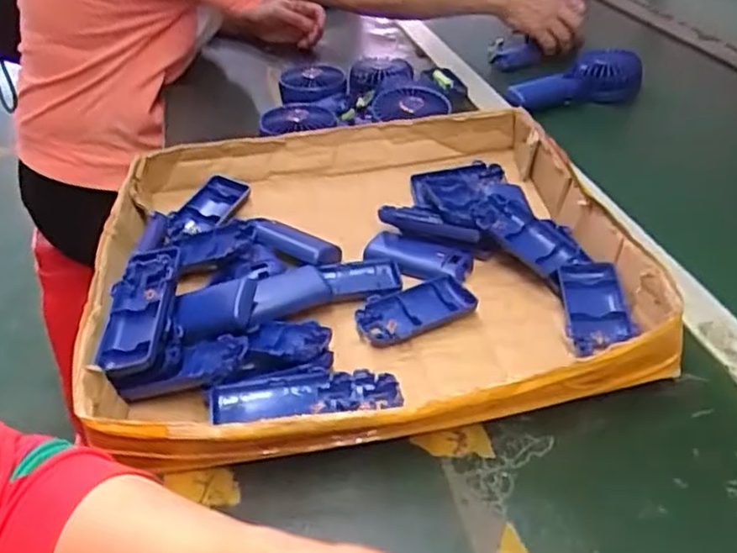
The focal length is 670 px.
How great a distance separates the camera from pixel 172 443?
1.333ft

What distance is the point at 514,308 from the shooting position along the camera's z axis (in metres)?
0.535

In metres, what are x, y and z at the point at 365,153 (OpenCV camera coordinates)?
(-0.003, -0.127, 0.690)

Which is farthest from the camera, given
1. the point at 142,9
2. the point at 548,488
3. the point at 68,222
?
the point at 68,222

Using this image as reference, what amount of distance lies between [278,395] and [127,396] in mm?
106

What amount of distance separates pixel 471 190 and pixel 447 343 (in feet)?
0.639

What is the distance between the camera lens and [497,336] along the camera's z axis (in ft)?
1.698

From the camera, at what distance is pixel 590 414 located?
1.505ft

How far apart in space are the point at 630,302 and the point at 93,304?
0.395 meters

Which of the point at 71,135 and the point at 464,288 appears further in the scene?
the point at 71,135

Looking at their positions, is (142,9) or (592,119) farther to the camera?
(592,119)

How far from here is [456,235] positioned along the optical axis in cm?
58.2

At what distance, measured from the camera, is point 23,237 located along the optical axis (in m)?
2.481

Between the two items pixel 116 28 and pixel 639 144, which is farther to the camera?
pixel 639 144

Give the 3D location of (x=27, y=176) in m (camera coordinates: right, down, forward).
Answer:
(-0.511, -0.150, 1.002)

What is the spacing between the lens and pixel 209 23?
1.035 m

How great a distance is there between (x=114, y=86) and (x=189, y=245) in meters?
0.395

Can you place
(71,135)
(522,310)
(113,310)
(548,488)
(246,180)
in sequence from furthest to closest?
(71,135), (246,180), (522,310), (113,310), (548,488)

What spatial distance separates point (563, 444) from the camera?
1.451ft

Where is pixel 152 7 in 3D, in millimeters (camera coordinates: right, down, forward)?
(-254, -317, 788)

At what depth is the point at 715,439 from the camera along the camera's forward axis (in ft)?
1.439

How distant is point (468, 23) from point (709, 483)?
0.730 meters

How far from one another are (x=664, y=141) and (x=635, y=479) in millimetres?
756
